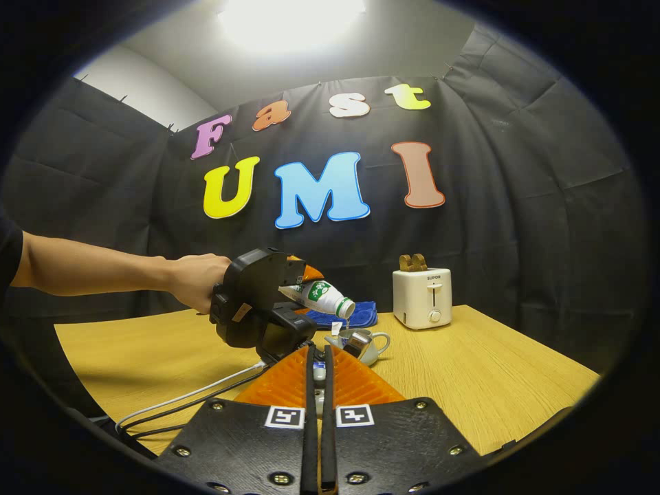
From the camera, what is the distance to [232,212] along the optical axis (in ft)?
2.786

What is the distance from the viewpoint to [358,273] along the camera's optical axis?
764mm

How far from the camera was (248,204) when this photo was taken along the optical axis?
33.67 inches

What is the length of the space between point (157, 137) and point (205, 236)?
0.987 m

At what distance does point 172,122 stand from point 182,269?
1.991 metres

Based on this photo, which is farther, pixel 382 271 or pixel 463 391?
pixel 382 271

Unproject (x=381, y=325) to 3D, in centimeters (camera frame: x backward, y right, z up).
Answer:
(-57.5, 15.1, -24.9)

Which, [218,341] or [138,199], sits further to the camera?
[138,199]

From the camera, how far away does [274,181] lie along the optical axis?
2.804 feet

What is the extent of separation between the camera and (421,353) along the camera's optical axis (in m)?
0.342

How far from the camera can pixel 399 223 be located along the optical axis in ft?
2.477

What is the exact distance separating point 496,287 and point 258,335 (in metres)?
0.847

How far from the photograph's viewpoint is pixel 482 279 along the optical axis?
2.200ft

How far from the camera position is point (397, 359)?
1.107 feet

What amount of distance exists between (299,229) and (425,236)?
46.6 centimetres

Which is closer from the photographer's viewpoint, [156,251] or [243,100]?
[156,251]

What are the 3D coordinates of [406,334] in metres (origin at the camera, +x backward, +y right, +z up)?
(-0.471, 0.191, -0.237)
